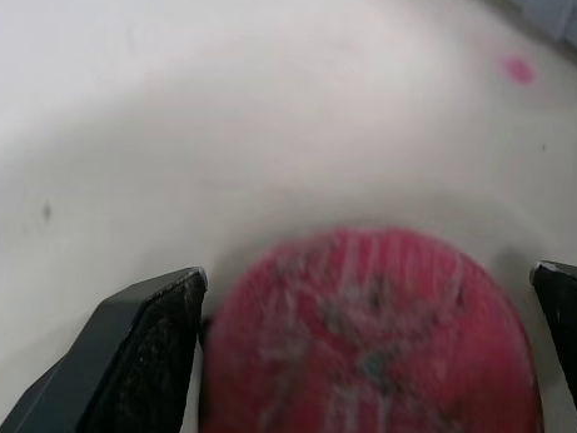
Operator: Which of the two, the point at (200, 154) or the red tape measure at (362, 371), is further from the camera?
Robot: The point at (200, 154)
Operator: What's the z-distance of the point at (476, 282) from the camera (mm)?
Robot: 84 mm
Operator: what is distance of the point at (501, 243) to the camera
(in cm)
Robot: 10.3 cm
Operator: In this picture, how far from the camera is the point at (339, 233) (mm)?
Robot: 89 mm
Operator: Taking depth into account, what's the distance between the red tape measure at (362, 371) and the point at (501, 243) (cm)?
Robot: 4.7 cm
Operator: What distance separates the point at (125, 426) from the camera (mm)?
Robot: 64 mm
